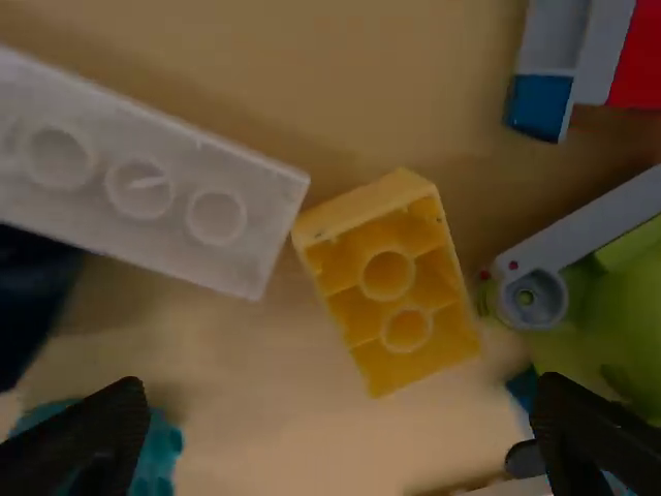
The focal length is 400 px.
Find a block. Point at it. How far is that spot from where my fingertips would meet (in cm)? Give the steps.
Where the fingertips would meet: at (341, 398), depth ≈ 9.5 cm
Block: at (375, 247), depth ≈ 9.1 cm
Forward = object depth - fingertip depth = 9.1 - 9.5 = -0.4 cm
Right of the fingertips ≈ 0.8 cm
Down from the fingertips ≈ -3.5 cm
Distance = sqrt(forward^2 + right^2 + down^2) = sqrt((-0.4)^2 + 0.8^2 + (-3.5)^2) = 3.6 cm
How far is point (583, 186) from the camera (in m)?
0.121
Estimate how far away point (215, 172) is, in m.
0.088
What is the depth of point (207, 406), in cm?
12.4
